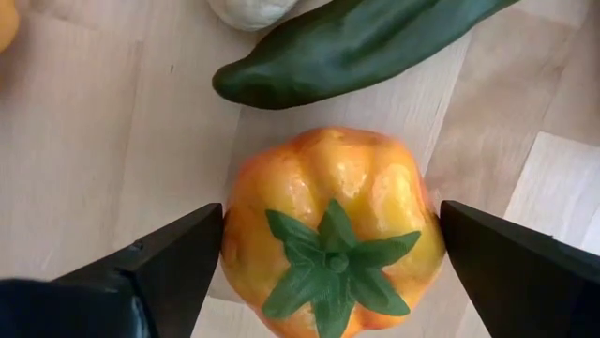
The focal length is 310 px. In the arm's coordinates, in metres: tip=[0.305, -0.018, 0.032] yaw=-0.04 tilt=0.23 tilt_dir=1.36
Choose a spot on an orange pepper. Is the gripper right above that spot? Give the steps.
Orange pepper: pixel (349, 167)
Spot straight below the gripper: (330, 221)
Error right in the picture ~ 0.003 m
Error up in the picture ~ 0.021 m
Picture right, in the arm's axes = (cos(yaw), sin(yaw)) = (cos(-0.04), sin(-0.04)) = (0.999, -0.040)
Picture up, in the arm's axes = (-sin(yaw), cos(yaw)) = (0.040, 0.999)
Move = error right * picture right + error up * picture up = 0.003 * (0.999, -0.040) + 0.021 * (0.040, 0.999) = (0.004, 0.021) m
Goal = tip + move = (0.305, -0.018) + (0.004, 0.021) = (0.309, 0.003) m
Distance to move = sqrt(0.004**2 + 0.021**2) = 0.021 m
Lined up (within 0.02 m)? 0.021 >= 0.02, so no
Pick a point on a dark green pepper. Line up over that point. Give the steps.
Dark green pepper: pixel (352, 42)
Spot straight below the gripper: (330, 221)
Error right in the picture ~ 0.008 m
Error up in the picture ~ 0.064 m
Picture right, in the arm's axes = (cos(yaw), sin(yaw)) = (cos(-0.04), sin(-0.04)) = (0.999, -0.040)
Picture up, in the arm's axes = (-sin(yaw), cos(yaw)) = (0.040, 0.999)
Move = error right * picture right + error up * picture up = 0.008 * (0.999, -0.040) + 0.064 * (0.040, 0.999) = (0.011, 0.064) m
Goal = tip + move = (0.305, -0.018) + (0.011, 0.064) = (0.316, 0.046) m
Distance to move = sqrt(0.011**2 + 0.064**2) = 0.065 m
Lined up before the move (within 0.02 m)? 0.065 >= 0.02, so no
